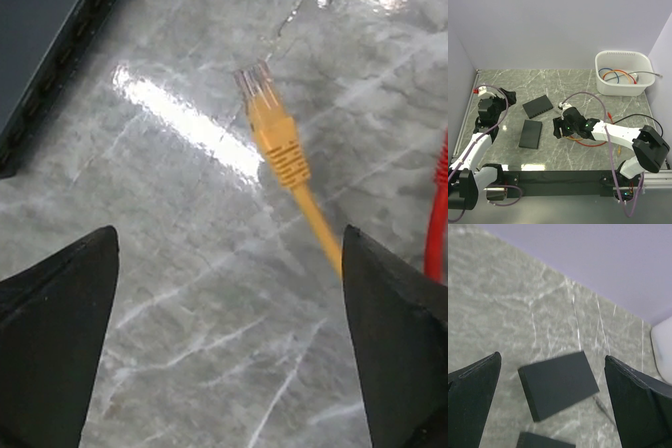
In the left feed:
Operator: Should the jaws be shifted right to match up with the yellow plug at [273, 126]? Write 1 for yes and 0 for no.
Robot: 1
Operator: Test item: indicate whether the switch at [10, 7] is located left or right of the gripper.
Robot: left
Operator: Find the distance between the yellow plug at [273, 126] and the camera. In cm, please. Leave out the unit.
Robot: 17.5
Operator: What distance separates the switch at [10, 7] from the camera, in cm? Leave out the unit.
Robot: 21.1
